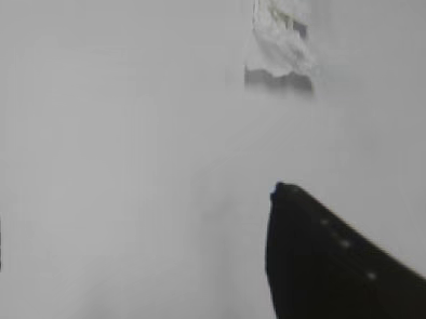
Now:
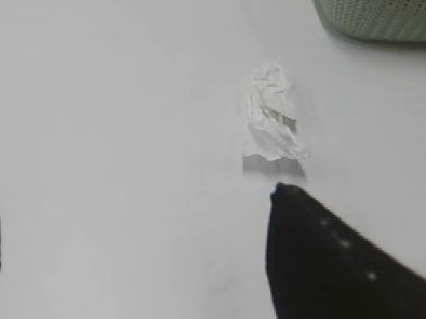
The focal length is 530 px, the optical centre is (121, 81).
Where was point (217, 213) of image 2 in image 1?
[215, 135]
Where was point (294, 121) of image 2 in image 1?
[306, 26]
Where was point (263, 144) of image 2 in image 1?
[270, 56]
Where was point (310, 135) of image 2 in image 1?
[323, 42]
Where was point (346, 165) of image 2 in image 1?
[360, 78]
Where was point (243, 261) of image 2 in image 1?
[241, 188]
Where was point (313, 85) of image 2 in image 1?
out of view
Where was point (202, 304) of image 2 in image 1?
[196, 235]
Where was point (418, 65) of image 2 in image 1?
out of view
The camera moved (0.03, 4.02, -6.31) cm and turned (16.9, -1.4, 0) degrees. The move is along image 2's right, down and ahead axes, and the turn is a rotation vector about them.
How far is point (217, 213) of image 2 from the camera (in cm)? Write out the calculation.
Same point in image 1: (215, 135)
Lens distortion: small
With the camera's turn undone = (215, 135) rotated by (-16.9, 1.4, 0) degrees = (236, 304)
Disparity in y = 304 − 213 = 91 px
Pixels from centre = 304 − 81 = 223 px
Depth = (focal length × move down − pixels from centre × move ahead) ÷ disparity = (530 × 4.02 − 223 × (-6.31)) ÷ 91 = (2130.6 − (-1407.13)) ÷ 91 = 3537.73 ÷ 91 = 38.9 cm
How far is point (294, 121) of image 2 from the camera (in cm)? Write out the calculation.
Same point in image 1: (306, 26)
Lens distortion: small
With the camera's turn undone = (306, 26) rotated by (-16.9, 1.4, 0) degrees = (323, 184)
Disparity in y = 184 − 121 = 63 px
Pixels from centre = 184 − 81 = 103 px
Depth = (focal length × move down − pixels from centre × move ahead) ÷ disparity = (530 × 4.02 − 103 × (-6.31)) ÷ 63 = (2130.6 − (-649.93)) ÷ 63 = 2780.53 ÷ 63 = 44.1 cm
